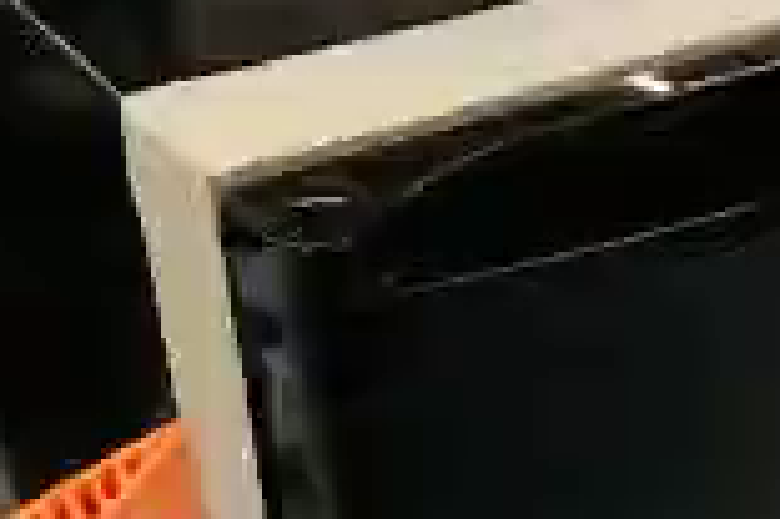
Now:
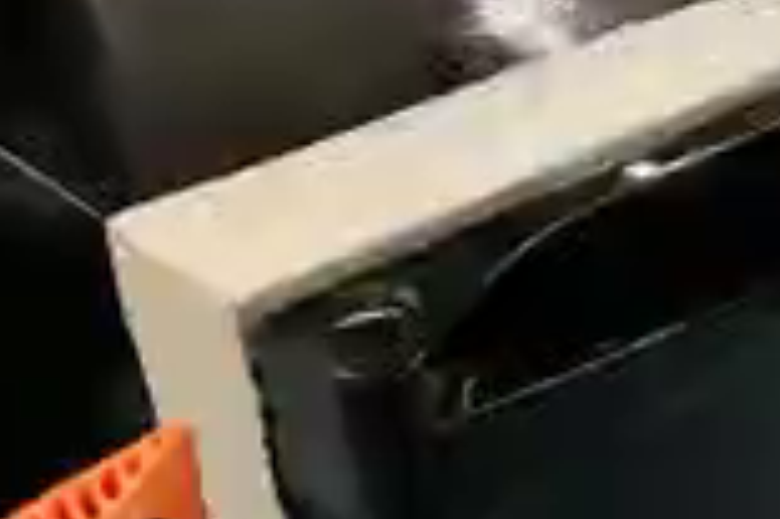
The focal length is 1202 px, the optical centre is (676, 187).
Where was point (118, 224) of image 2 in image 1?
[130, 102]
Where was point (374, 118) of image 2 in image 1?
[373, 35]
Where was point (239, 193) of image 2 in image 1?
[235, 86]
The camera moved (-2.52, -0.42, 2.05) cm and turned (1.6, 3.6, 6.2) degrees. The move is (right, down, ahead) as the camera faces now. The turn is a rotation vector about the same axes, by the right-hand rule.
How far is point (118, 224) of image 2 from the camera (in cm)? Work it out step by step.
Match in image 1: (130, 102)
Lens distortion: small
With the camera's turn undone = (130, 102) rotated by (-1.6, -3.6, -6.2) degrees = (32, 199)
Shift in x = 32 - 118 = -86 px
Pixels from centre = 32 - 676 = -644 px
Depth = (focal length * move right - pixels from centre * move ahead) / shift = (1202 * (-2.52) - (-644) * 2.05) / (-86) = (-3029.04 - (-1320.2)) / (-86) = -1708.84 / (-86) = 19.9 cm
